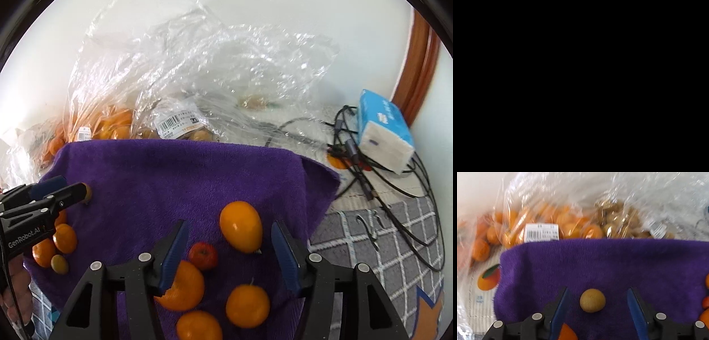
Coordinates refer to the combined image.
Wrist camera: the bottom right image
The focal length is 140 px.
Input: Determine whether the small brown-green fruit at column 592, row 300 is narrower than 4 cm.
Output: yes
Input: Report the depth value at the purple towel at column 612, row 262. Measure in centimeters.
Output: 17.7 cm
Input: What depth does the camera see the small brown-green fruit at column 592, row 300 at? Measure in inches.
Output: 5.5 in
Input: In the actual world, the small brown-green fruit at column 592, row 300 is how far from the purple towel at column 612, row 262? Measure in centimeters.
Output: 5.8 cm
